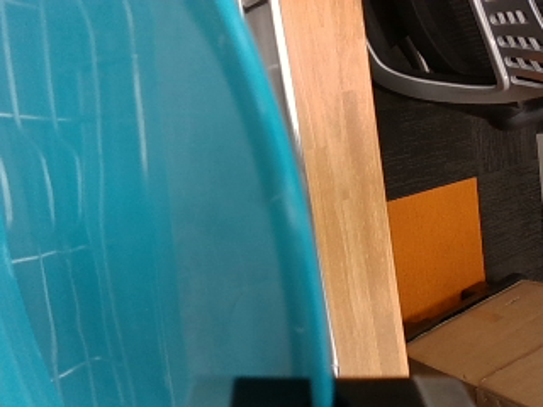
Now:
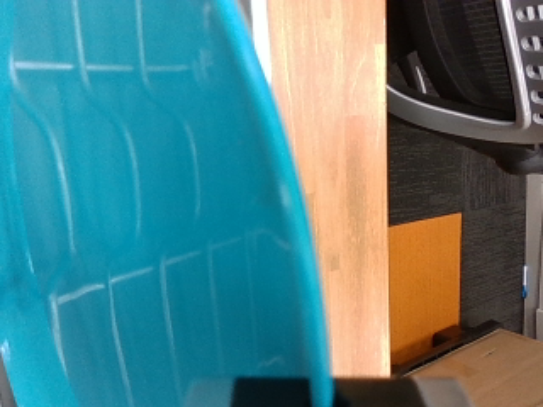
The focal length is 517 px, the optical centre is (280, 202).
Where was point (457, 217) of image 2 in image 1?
[472, 181]
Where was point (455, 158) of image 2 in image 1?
[465, 127]
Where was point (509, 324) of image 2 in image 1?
[535, 277]
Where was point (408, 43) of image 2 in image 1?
[401, 29]
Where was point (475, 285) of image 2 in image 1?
[497, 243]
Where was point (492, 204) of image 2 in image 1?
[506, 166]
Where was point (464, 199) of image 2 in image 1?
[477, 164]
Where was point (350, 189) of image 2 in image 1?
[351, 142]
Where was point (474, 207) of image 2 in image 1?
[488, 171]
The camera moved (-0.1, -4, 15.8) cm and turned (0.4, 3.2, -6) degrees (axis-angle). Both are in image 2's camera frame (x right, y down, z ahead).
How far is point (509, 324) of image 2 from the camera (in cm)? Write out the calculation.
Match in image 1: (535, 277)
Lens distortion: small
Corrected for the turn = (535, 277) rotated by (-0.4, -3.2, 6) degrees = (491, 303)
Shift in y = 303 - 324 = -21 px
Pixels from centre = 303 - 202 = 101 px
Depth = (focal length * move down - pixels from centre * move ahead) / shift = (517 * (-4) - 101 * 15.8) / (-21) = (-2068 - 1595.8) / (-21) = -3663.8 / (-21) = 174.5 cm
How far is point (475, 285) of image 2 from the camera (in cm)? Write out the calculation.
Match in image 1: (497, 243)
Lens distortion: small
Corrected for the turn = (497, 243) rotated by (-0.4, -3.2, 6) degrees = (458, 266)
Shift in y = 266 - 285 = -19 px
Pixels from centre = 266 - 202 = 64 px
Depth = (focal length * move down - pixels from centre * move ahead) / shift = (517 * (-4) - 64 * 15.8) / (-19) = (-2068 - 1011.2) / (-19) = -3079.2 / (-19) = 162.1 cm
